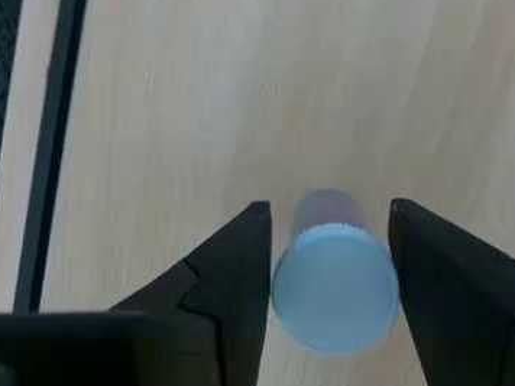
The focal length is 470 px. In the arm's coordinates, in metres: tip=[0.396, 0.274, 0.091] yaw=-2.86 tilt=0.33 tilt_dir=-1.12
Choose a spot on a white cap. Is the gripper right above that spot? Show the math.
White cap: pixel (334, 282)
Going straight down, the gripper lands at: (330, 222)
Offset right in the image: about 0.001 m
Offset up in the image: about -0.009 m
Image right, in the arm's axes = (cos(yaw), sin(yaw)) = (cos(-2.86), sin(-2.86)) = (-0.961, -0.278)
Image up, in the arm's axes = (-sin(yaw), cos(yaw)) = (0.278, -0.961)
Move = offset right * image right + offset up * image up = 0.001 * (-0.961, -0.278) + (-0.009) * (0.278, -0.961) = (-0.003, 0.008) m
New position = tip + move = (0.396, 0.274) + (-0.003, 0.008) = (0.393, 0.282) m
Length of the move = sqrt((-0.003)^2 + 0.008^2) = 0.009 m
Lined up (within 0.02 m)? 0.009 < 0.02, so yes
